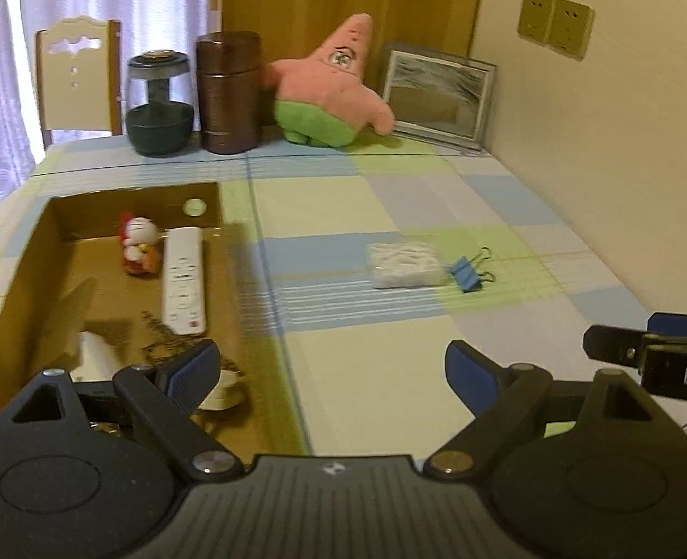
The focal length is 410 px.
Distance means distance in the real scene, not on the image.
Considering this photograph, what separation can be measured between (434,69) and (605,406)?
2.407 ft

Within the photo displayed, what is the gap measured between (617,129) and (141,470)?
61.6 centimetres

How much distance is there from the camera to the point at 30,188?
0.493 meters

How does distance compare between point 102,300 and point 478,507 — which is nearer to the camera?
point 478,507

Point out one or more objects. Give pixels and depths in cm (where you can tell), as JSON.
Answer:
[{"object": "white packet", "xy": [403, 265], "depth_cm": 43.1}, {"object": "wall", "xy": [617, 119], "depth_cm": 43.9}, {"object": "chair", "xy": [78, 78], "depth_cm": 98.1}, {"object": "brown canister", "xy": [229, 91], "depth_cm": 56.6}, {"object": "dark glass jar", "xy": [160, 105]}, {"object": "white cup", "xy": [228, 388]}]

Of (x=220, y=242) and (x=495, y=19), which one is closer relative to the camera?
(x=220, y=242)

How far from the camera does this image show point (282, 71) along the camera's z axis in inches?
24.14

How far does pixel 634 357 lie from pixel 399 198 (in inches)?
17.69

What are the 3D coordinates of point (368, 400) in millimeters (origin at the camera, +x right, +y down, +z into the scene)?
(21, 102, 331)

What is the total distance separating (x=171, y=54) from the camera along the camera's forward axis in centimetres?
52.7

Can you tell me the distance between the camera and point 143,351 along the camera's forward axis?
330 mm

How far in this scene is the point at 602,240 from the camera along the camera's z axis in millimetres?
512

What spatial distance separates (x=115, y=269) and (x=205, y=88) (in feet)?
1.100

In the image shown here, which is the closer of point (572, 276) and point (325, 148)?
point (572, 276)

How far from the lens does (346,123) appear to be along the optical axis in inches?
24.67

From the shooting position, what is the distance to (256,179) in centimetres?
57.6

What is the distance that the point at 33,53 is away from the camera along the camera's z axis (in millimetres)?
1006

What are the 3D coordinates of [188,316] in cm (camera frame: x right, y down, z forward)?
(-14.4, 3.6, 35.7)
